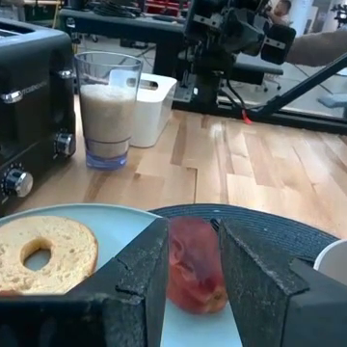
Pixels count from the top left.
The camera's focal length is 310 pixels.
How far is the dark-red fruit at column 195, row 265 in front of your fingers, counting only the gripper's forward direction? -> 8.7 cm.
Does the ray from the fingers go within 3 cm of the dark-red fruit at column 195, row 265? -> No.
